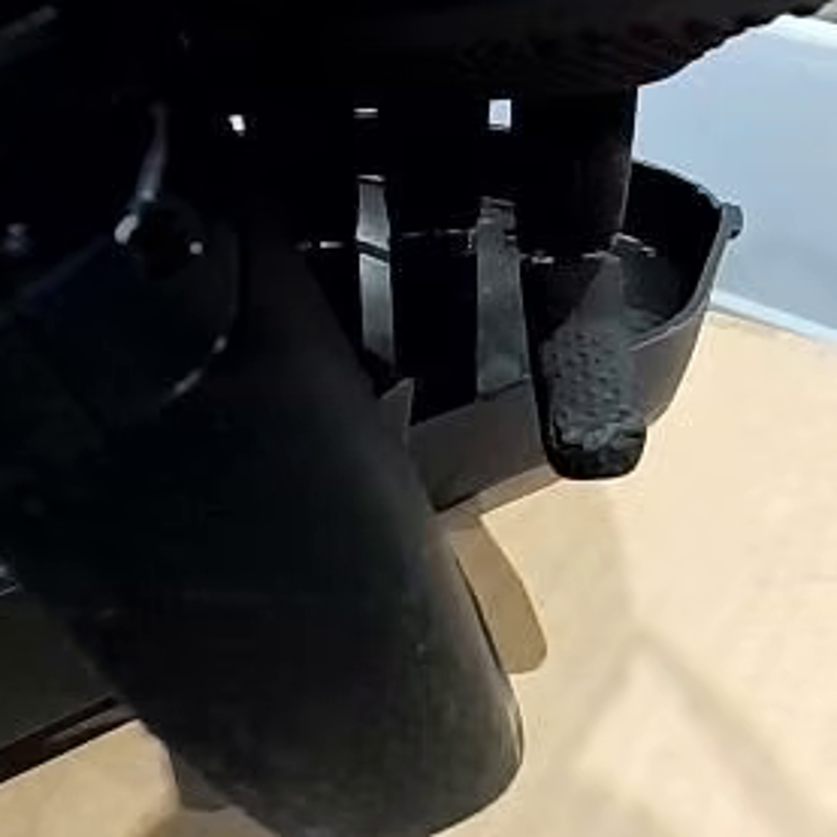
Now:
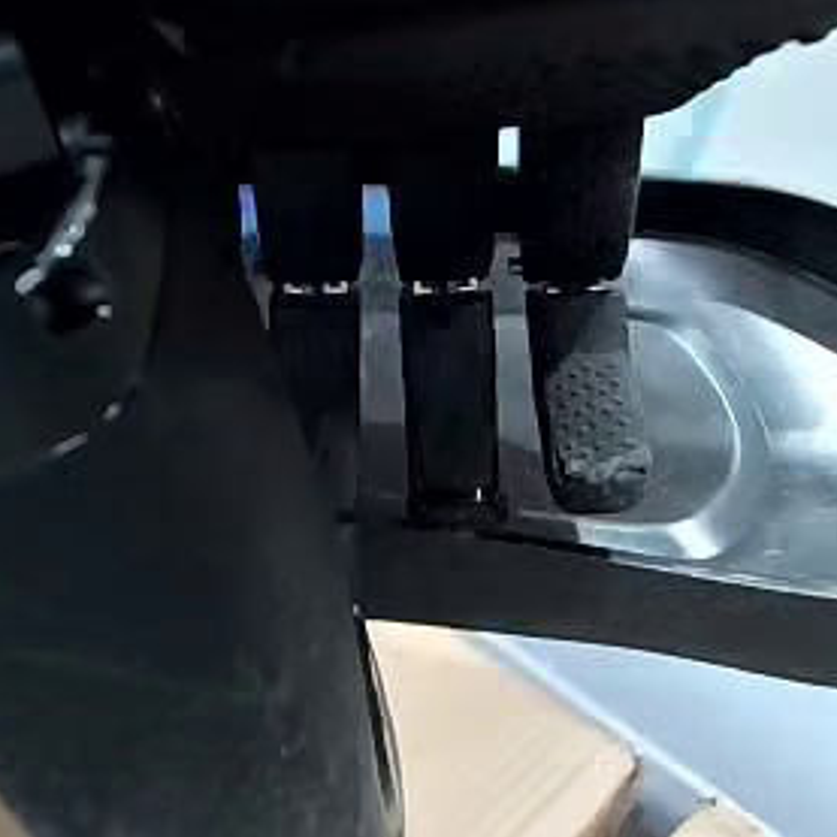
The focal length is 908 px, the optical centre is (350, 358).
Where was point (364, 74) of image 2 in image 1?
on the gripper
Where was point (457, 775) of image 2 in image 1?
out of view
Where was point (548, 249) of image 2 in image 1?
moved
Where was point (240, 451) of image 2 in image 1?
on the gripper
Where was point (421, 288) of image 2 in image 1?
moved
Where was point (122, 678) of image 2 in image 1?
on the gripper
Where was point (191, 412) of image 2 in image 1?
on the gripper
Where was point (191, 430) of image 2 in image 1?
on the gripper
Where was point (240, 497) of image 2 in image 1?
on the gripper
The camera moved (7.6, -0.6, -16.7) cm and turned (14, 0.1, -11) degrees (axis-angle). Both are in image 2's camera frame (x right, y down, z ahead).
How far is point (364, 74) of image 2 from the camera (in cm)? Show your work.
Match in image 1: it moves with the camera, so can't triangulate
Estimated depth ~ 6.7 cm
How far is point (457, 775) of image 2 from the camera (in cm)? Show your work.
Match in image 1: out of view, so can't triangulate
Estimated depth ~ 28.7 cm
